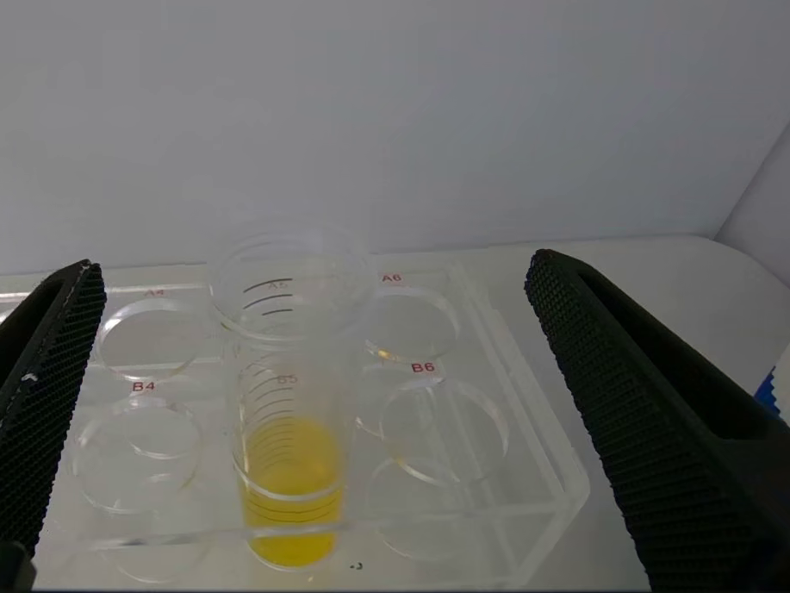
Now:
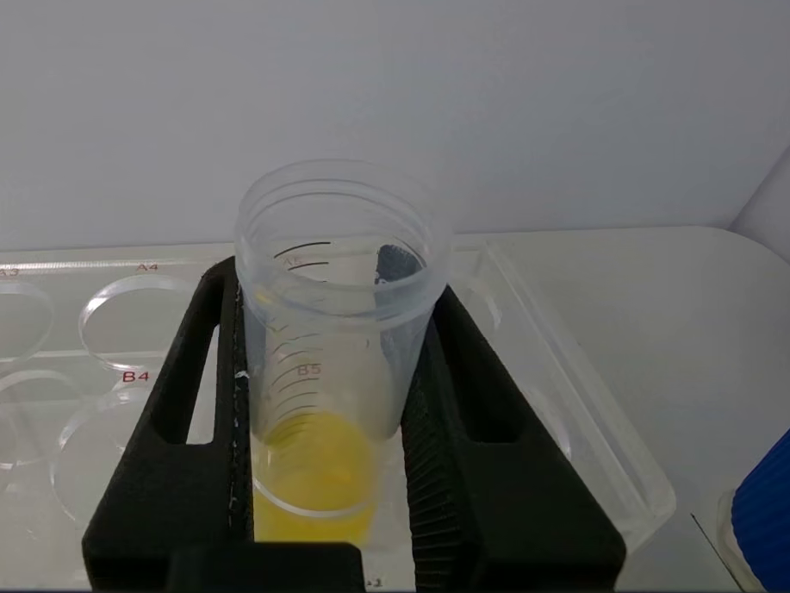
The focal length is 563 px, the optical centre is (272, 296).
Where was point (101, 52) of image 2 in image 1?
[112, 104]
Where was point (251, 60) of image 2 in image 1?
[243, 105]
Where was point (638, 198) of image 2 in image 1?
[619, 210]
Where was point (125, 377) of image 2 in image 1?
[135, 386]
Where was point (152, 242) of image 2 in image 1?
[165, 264]
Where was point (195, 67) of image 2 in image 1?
[194, 113]
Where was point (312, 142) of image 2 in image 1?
[303, 172]
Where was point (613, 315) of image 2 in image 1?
hidden
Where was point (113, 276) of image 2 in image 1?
[125, 300]
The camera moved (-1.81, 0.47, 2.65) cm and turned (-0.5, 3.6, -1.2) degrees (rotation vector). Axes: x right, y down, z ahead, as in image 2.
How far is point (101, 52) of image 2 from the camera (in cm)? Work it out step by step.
Match in image 1: (112, 104)
Lens distortion: small
Without the rotation = (112, 104) rotated by (0.5, -3.6, 1.2) degrees = (77, 91)
Parallax in y = 91 - 52 = 39 px
Pixels from centre = 91 - 296 = -205 px
Depth = (focal length * move down - pixels from centre * move ahead) / parallax = (563 * 0.47 - (-205) * 2.65) / 39 = (264.61 - (-543.25)) / 39 = 807.86 / 39 = 20.7 cm
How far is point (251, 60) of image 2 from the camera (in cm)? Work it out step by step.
Match in image 1: (243, 105)
Lens distortion: small
Without the rotation = (243, 105) rotated by (0.5, -3.6, 1.2) degrees = (211, 98)
Parallax in x = 211 - 251 = -40 px
Pixels from centre = 211 - 272 = -61 px
Depth = (focal length * move right - pixels from centre * move ahead) / parallax = (563 * (-1.81) - (-61) * 2.65) / (-40) = (-1019.03 - (-161.65)) / (-40) = -857.38 / (-40) = 21.4 cm
